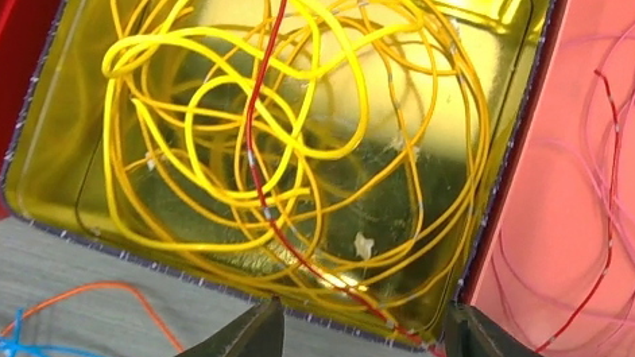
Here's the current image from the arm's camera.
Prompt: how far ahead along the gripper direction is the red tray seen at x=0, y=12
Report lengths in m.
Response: roughly 0.105 meters

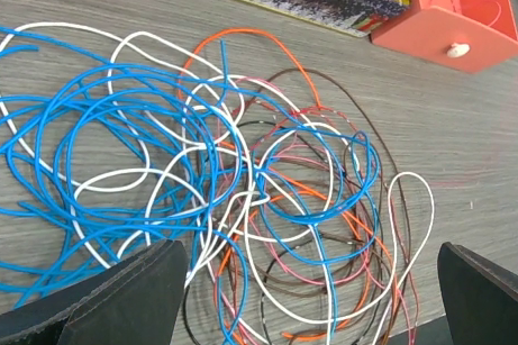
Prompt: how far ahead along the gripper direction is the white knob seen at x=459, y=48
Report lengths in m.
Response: roughly 0.306 meters

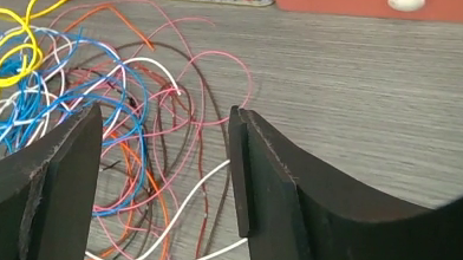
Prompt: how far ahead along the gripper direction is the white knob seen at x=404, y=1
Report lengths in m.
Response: roughly 0.137 meters

